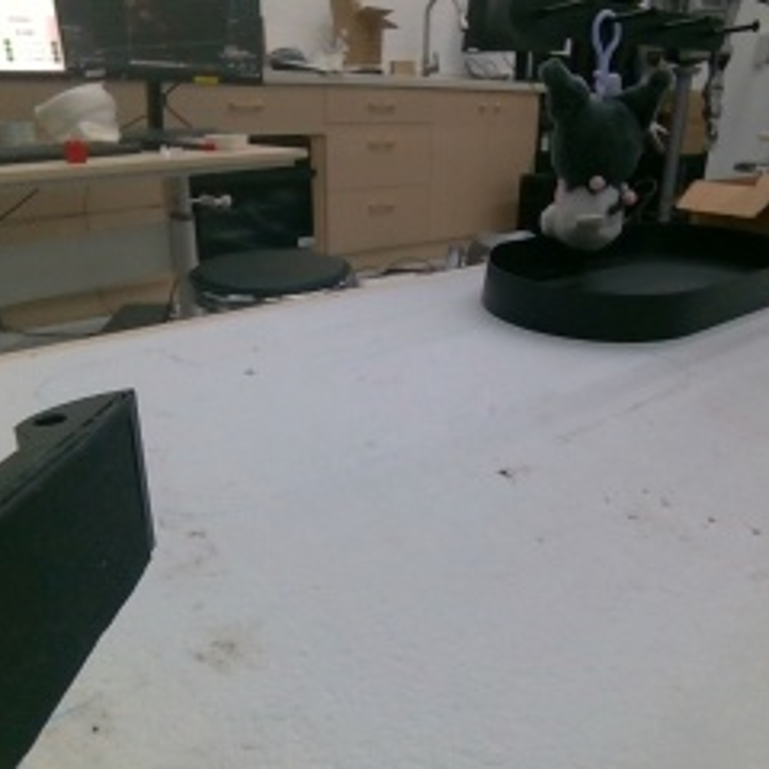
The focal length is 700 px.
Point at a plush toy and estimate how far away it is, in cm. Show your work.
Position in the image: (600, 123)
Edges: (588, 249), (602, 96)
Apparent span = √((602 − 588)² + (249 − 96)²) = 154 px
Real span ≈ 11.2 cm
Depth = focal length × real span / apparent span = 700 × 11.2 / 154 = 50.9 cm
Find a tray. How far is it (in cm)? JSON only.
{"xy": [700, 293], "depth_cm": 42.2}
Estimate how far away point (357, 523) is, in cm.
23.7
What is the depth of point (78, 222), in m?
1.88
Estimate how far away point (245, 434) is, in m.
0.30
